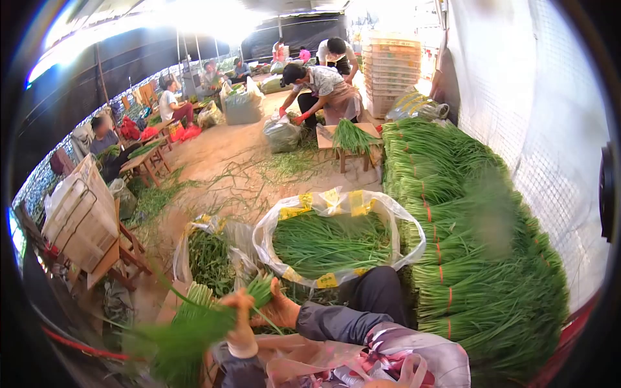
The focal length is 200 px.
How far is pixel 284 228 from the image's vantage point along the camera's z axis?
2.737ft

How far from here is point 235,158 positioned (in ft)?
6.106

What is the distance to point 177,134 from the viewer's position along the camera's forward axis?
256.9 cm

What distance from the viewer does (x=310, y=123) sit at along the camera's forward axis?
188.3 cm

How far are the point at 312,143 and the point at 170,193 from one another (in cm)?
150.3

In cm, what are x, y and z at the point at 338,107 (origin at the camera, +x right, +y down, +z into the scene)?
(23.9, -79.9, 172.7)

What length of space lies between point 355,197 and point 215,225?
2.395ft

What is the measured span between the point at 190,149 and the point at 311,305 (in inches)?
106.20

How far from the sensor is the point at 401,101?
181.1cm

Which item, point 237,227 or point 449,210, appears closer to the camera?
point 449,210

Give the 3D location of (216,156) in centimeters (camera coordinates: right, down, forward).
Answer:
(-104.4, -39.4, 196.2)

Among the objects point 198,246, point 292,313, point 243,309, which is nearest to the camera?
point 243,309

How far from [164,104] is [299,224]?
3077 millimetres

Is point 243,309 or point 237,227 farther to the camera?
point 237,227

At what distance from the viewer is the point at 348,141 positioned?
128.8 cm

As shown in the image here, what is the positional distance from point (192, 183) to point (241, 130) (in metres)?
1.055

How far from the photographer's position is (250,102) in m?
2.251

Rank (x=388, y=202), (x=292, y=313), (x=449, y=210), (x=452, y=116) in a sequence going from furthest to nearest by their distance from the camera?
(x=452, y=116) → (x=449, y=210) → (x=388, y=202) → (x=292, y=313)

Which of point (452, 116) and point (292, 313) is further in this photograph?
point (452, 116)

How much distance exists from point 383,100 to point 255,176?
5.503ft

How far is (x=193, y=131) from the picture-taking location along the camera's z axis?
2.580 m

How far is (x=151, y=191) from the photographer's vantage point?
1.615 m

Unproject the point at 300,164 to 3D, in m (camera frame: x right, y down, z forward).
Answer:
(-0.104, -0.235, 1.633)
